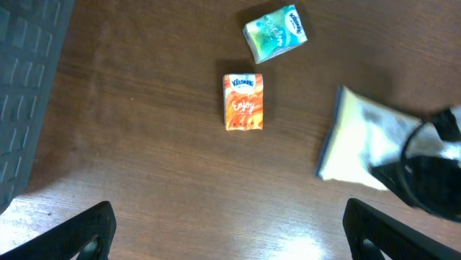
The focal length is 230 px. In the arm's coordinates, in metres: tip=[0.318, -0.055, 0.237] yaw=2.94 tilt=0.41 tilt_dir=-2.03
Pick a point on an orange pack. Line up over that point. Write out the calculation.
Orange pack: at (242, 84)
Going straight down, the gripper lands at: (211, 143)
Offset right in the picture: about 0.039 m
Offset up in the picture: about 0.083 m
Picture right, in the arm's axes = (cos(yaw), sin(yaw)) = (cos(2.94), sin(2.94)) = (-0.980, 0.200)
Picture up, in the arm's axes = (-sin(yaw), cos(yaw)) = (-0.200, -0.980)
Move = offset right * picture right + offset up * picture up = 0.039 * (-0.980, 0.200) + 0.083 * (-0.200, -0.980) = (-0.055, -0.074) m
Target = tip + move = (0.318, -0.055) + (-0.055, -0.074) = (0.263, -0.129) m
Length of the move = sqrt((-0.055)^2 + (-0.074)^2) = 0.092 m
Lined up already (within 0.02 m)? 0.092 >= 0.02, so no
